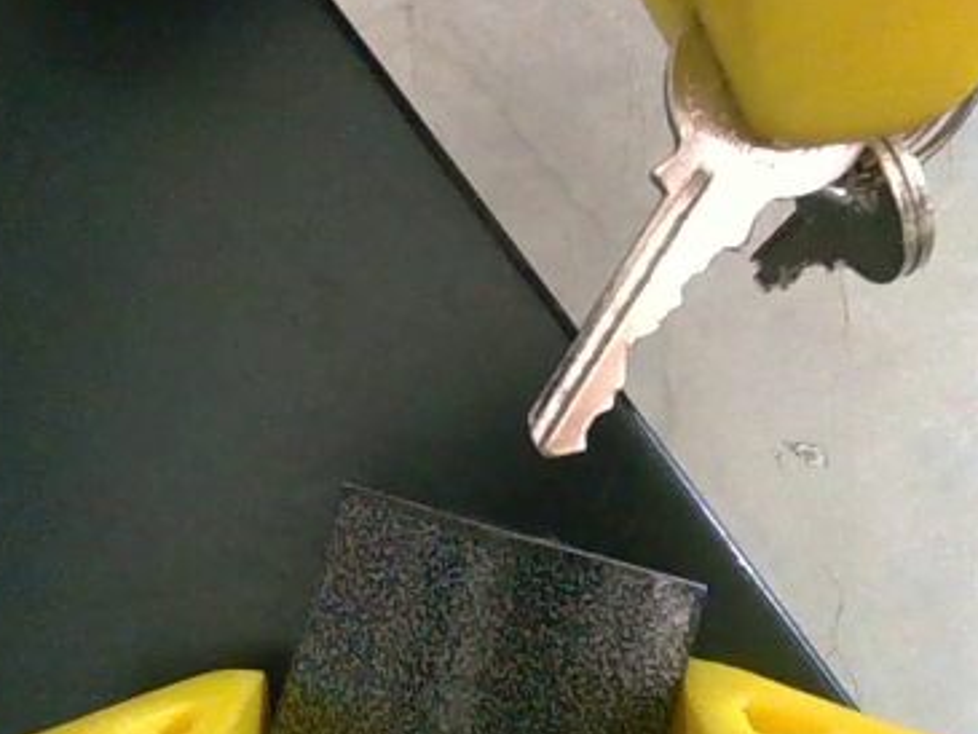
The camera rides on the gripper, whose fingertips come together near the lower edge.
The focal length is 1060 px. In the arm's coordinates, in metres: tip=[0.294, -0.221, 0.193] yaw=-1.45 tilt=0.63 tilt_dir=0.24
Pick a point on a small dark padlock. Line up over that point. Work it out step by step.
Small dark padlock: at (480, 703)
Where the gripper would land: (467, 728)
Offset right in the image ≈ 0.002 m
Offset up in the image ≈ 0.004 m
Image right, in the arm's axes = (cos(yaw), sin(yaw)) = (cos(-1.45), sin(-1.45)) = (0.121, -0.993)
Image up, in the arm's axes = (-sin(yaw), cos(yaw)) = (0.993, 0.121)
Move = offset right · image right + offset up · image up = 0.002 · (0.121, -0.993) + 0.004 · (0.993, 0.121) = (0.004, -0.002) m
Goal = tip + move = (0.294, -0.221) + (0.004, -0.002) = (0.298, -0.223) m
Distance to move = √(0.004² + (-0.002)²) = 0.004 m
Lined up before moving (within 0.02 m)? 0.004 < 0.02, so yes
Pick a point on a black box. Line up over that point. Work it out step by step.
Black box: at (20, 301)
Where the gripper would land: (467, 728)
Offset right in the image ≈ -0.042 m
Offset up in the image ≈ 0.038 m
Image right, in the arm's axes = (cos(yaw), sin(yaw)) = (cos(-1.45), sin(-1.45)) = (0.121, -0.993)
Image up, in the arm's axes = (-sin(yaw), cos(yaw)) = (0.993, 0.121)
Move = offset right · image right + offset up · image up = -0.042 · (0.121, -0.993) + 0.038 · (0.993, 0.121) = (0.033, 0.046) m
Goal = tip + move = (0.294, -0.221) + (0.033, 0.046) = (0.327, -0.175) m
Distance to move = √(0.033² + 0.046²) = 0.057 m
Lined up before moving (within 0.02 m)? 0.057 ≥ 0.02, so no
